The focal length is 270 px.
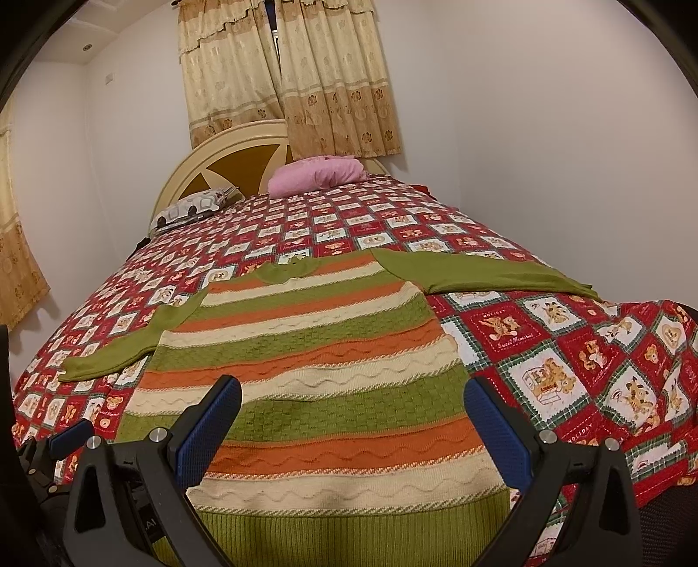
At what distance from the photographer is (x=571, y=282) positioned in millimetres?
350

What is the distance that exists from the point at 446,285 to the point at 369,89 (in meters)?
1.73

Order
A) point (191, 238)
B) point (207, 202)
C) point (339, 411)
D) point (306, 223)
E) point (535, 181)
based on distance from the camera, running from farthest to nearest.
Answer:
point (207, 202), point (535, 181), point (191, 238), point (306, 223), point (339, 411)

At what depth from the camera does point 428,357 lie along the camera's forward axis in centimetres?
27.2

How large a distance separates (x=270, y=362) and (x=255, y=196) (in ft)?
5.01

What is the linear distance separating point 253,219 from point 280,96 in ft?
3.54

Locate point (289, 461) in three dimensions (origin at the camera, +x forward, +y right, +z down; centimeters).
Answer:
(19.5, -5.3, 13.7)

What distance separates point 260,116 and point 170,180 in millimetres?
793

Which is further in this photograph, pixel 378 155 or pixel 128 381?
pixel 378 155

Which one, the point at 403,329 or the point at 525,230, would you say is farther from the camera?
the point at 525,230

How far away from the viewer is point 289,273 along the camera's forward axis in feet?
1.67

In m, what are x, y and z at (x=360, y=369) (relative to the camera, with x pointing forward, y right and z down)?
(0.274, 0.009, 0.071)

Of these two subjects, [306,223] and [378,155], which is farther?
[378,155]

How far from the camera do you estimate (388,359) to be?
11.02 inches

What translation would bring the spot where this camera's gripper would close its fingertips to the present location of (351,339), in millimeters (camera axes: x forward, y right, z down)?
(185, -2, 9)

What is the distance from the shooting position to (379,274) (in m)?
0.45

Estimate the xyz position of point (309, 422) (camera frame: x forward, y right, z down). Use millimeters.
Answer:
(228, -39, 113)

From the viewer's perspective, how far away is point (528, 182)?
3.918 ft

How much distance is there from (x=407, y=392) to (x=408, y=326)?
0.10 m

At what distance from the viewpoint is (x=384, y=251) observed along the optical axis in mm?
521

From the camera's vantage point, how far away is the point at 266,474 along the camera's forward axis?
18.5 centimetres

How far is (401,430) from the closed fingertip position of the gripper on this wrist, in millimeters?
116

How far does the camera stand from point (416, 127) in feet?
5.36

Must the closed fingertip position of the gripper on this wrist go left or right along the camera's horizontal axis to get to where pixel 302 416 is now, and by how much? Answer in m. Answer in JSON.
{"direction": "left", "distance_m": 0.047}

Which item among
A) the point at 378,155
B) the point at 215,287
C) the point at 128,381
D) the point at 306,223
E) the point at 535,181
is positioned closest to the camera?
the point at 128,381

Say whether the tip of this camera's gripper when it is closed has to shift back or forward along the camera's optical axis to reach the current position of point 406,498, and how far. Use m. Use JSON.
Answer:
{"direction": "forward", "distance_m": 0.023}

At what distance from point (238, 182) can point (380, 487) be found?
6.244ft
